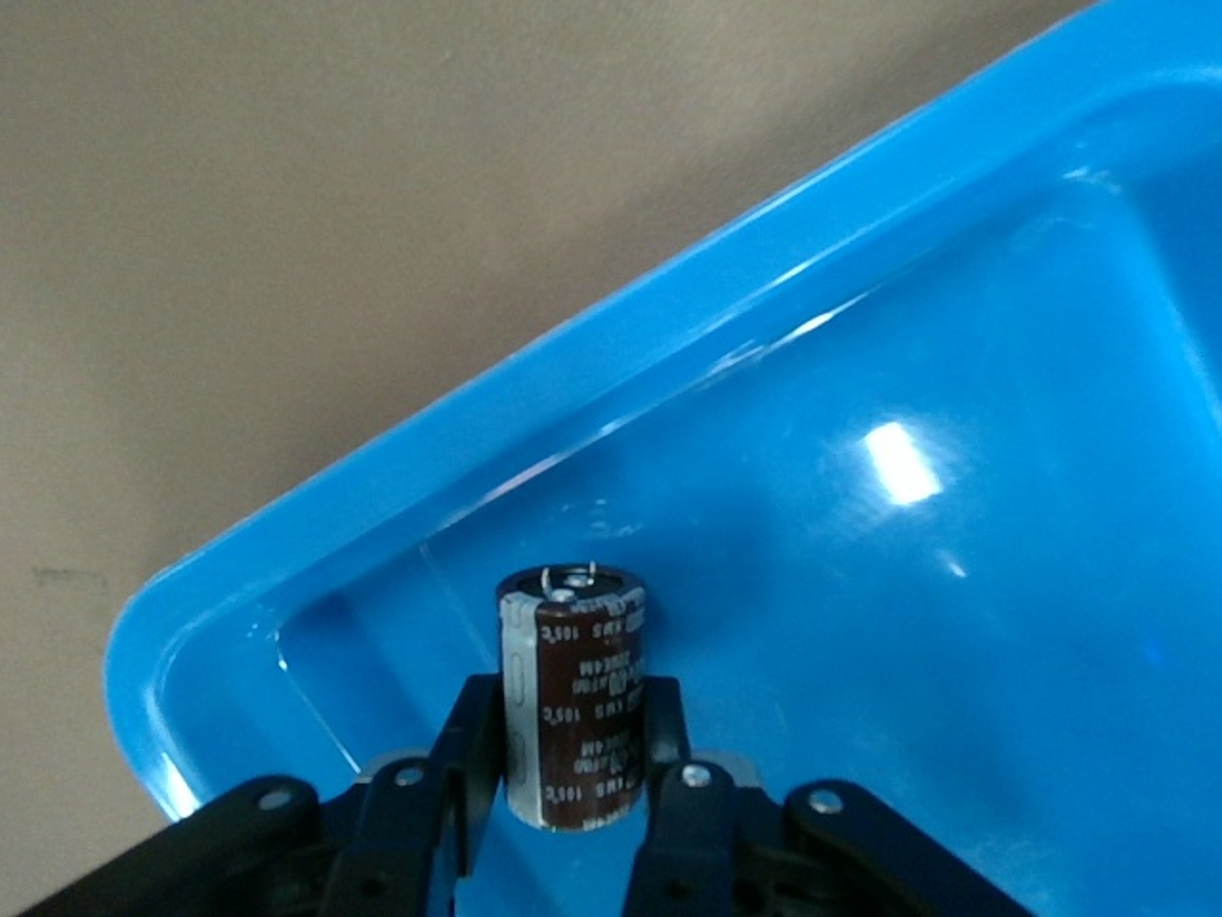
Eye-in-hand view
**Length of the electrolytic capacitor (longest side)?**
The true length of the electrolytic capacitor, not its pixel size, is 5.2cm.

**Depth check: which is nearer the camera, the tray or the electrolytic capacitor?**
Comparing the tray and the electrolytic capacitor, the smaller distance from the camera belongs to the electrolytic capacitor.

**What gripper opening do I need for the electrolytic capacitor?**
From the image, the width of the electrolytic capacitor is estimated at 2.7cm.

**Can you estimate how far the tray at (917, 575) is from the electrolytic capacitor at (573, 669)?**
As the crow flies, the electrolytic capacitor to the tray is 8.1cm.

